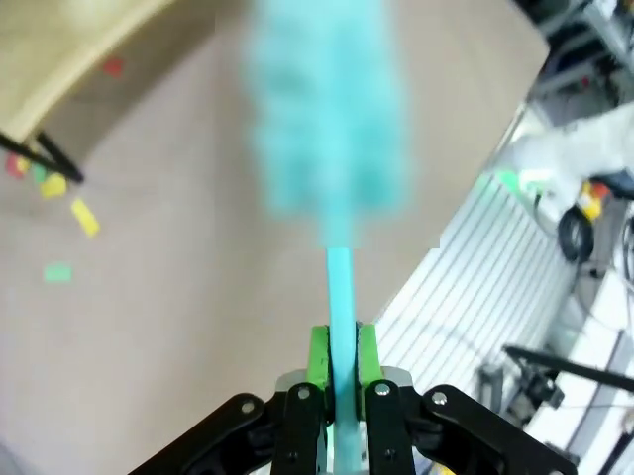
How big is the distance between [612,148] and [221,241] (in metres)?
0.661

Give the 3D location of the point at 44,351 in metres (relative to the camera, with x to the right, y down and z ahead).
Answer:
(-0.341, 0.134, 0.336)

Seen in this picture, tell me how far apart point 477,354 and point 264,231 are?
0.540m

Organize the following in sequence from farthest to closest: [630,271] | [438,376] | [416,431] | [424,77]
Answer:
[630,271]
[438,376]
[424,77]
[416,431]

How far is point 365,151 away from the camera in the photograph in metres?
0.124

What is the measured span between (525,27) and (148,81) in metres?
0.728

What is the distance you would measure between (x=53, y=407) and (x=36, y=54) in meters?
0.407

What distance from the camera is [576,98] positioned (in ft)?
6.475

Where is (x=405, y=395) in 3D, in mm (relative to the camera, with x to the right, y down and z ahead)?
(26, 47, 101)

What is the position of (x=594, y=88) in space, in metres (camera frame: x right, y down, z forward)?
(2.200, -1.241, 2.078)

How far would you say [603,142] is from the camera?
489 mm

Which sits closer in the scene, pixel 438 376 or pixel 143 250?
pixel 143 250

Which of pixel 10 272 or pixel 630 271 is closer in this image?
pixel 10 272

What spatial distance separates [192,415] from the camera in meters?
0.391

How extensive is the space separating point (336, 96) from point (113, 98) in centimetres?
37.8

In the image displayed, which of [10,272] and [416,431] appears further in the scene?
[10,272]

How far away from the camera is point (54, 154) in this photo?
342mm

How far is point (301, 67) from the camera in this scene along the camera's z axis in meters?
0.128

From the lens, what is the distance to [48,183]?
341 millimetres

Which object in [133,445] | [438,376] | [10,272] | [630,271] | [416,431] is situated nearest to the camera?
[416,431]

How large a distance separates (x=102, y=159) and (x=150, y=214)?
92 mm

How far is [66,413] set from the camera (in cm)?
34.1

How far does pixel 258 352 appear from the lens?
1.365 ft
